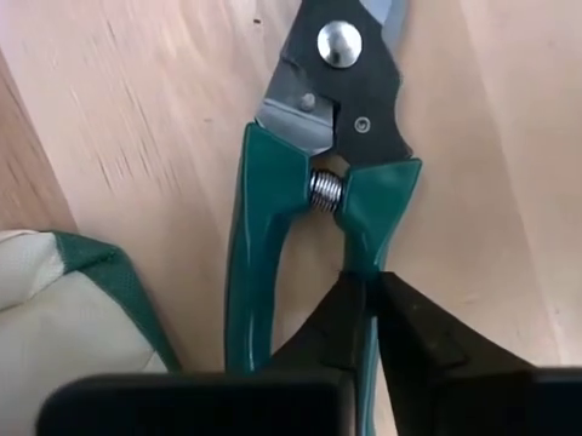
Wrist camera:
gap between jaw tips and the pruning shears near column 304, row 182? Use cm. 3.5
